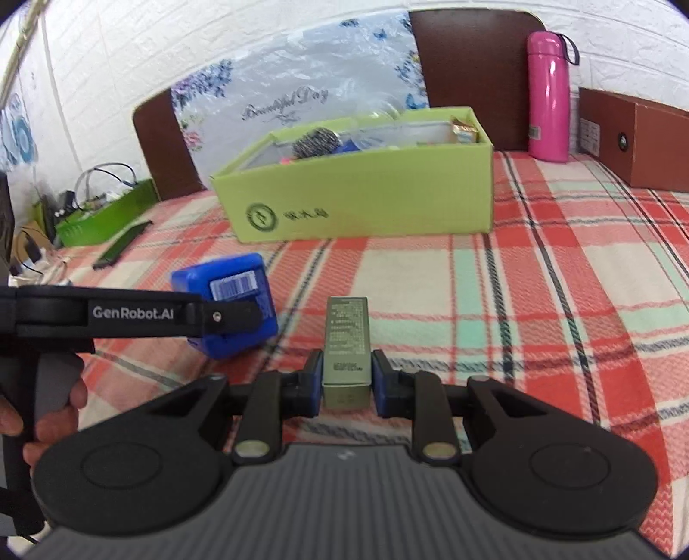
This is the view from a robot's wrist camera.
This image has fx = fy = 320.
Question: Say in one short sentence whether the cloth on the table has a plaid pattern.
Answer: Yes, the cloth on the table has a plaid pattern.

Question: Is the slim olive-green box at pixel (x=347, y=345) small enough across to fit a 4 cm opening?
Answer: Yes

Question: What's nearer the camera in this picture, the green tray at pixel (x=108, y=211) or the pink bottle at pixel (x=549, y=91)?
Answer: pink bottle

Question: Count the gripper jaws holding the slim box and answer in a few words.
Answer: Two jaws

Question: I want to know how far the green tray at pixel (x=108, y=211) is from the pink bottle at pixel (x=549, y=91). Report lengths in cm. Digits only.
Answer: 85.7

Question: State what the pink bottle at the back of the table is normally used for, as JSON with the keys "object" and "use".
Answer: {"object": "pink bottle", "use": "holding and carrying drinks"}

